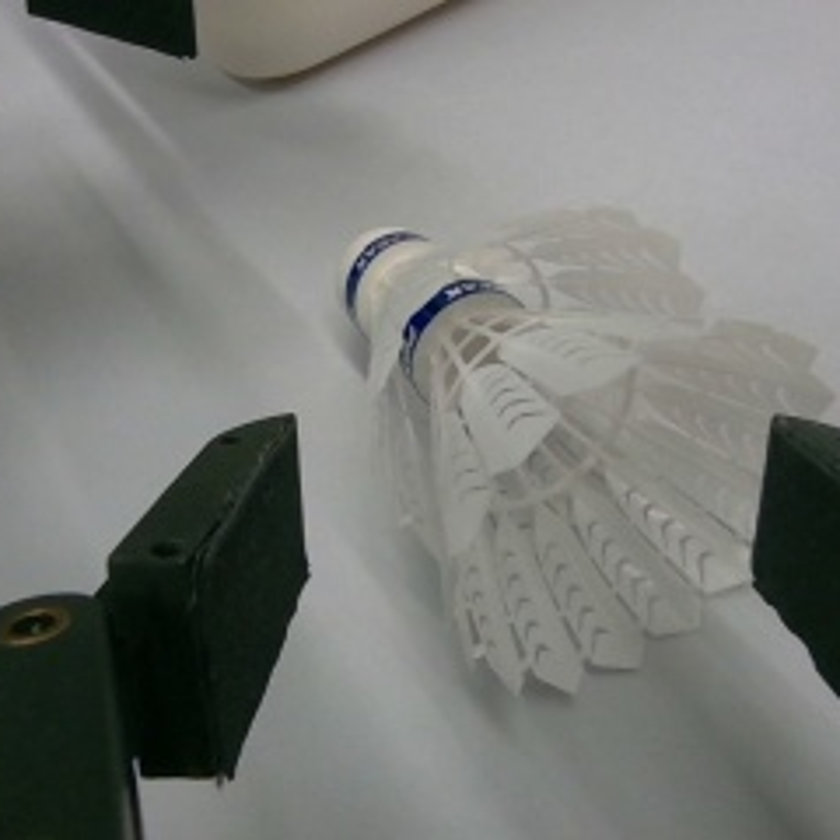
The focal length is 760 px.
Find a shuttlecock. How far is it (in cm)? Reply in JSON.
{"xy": [642, 393], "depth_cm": 14.9}
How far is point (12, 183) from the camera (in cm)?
25.8
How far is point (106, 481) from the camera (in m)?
0.17
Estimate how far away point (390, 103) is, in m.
0.25
